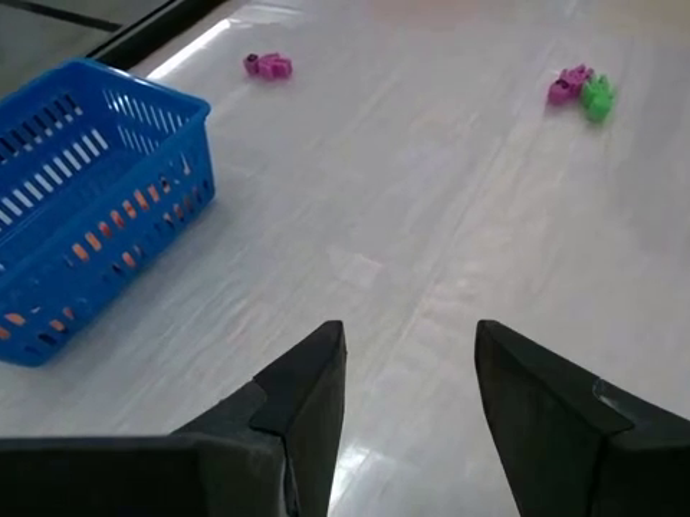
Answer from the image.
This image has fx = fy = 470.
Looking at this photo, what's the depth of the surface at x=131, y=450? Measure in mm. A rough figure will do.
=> 36 millimetres
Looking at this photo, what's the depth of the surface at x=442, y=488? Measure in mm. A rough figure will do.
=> 165 millimetres
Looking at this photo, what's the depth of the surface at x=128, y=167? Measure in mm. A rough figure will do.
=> 276 millimetres
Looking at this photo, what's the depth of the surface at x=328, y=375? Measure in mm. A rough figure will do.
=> 83 millimetres
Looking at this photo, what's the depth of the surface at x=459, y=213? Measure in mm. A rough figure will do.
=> 239 millimetres
